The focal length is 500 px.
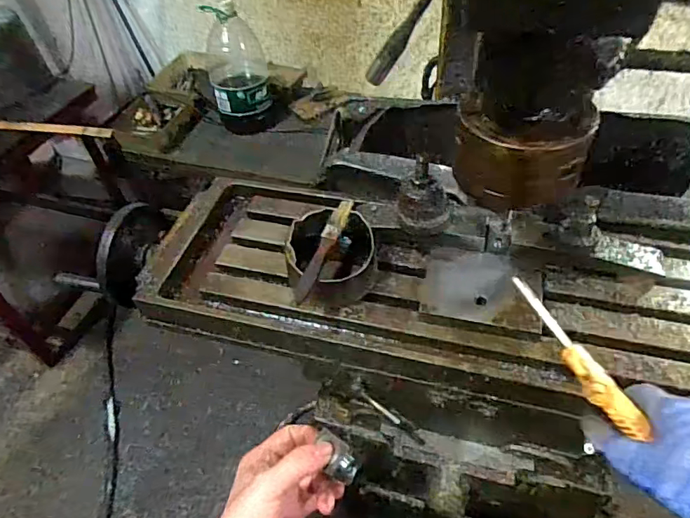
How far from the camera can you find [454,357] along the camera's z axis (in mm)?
543

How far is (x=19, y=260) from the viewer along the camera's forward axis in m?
2.221

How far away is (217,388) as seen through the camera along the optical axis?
1560 millimetres

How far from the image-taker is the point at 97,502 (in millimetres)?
1316

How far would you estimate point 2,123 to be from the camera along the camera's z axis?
1295 millimetres

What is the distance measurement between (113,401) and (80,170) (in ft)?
4.820

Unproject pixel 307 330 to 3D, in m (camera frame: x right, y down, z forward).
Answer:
(-0.043, 0.082, 0.566)

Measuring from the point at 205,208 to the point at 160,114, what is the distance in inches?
41.56

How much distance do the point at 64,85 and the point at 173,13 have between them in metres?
0.557

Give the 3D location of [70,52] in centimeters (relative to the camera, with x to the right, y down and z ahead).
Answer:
(-104.3, -78.5, 189.7)

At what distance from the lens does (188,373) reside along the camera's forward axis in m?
1.578

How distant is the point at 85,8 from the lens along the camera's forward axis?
1.833 m

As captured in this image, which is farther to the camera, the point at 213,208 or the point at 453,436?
the point at 213,208

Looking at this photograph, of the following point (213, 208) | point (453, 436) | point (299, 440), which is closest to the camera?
point (299, 440)

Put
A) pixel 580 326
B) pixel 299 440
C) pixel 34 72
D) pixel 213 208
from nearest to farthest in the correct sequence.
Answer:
1. pixel 299 440
2. pixel 580 326
3. pixel 213 208
4. pixel 34 72

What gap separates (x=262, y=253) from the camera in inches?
25.70

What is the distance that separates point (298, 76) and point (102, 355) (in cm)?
115.2

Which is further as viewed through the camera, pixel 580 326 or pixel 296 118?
pixel 296 118

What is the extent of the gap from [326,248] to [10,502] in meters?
1.303

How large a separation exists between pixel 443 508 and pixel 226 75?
1.374 m

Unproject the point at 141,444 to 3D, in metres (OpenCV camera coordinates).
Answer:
(-0.577, 0.525, 1.414)

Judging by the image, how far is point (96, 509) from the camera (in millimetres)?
1307

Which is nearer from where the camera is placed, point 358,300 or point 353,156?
point 358,300
